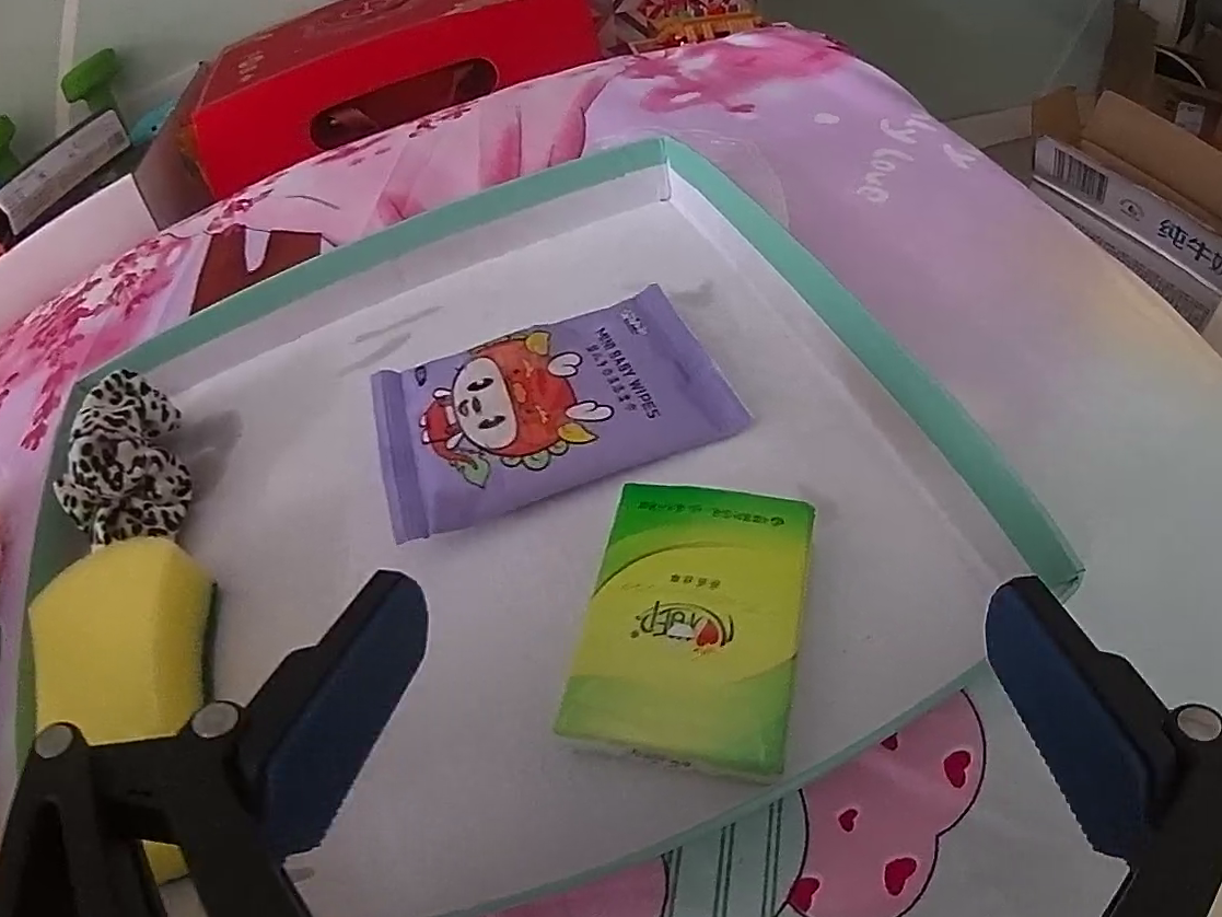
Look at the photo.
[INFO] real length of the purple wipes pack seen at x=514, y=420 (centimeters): 10.2
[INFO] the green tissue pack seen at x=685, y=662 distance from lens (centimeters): 12.9
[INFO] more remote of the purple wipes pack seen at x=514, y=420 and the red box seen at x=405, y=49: red box
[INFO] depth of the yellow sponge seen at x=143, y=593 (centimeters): 13.1
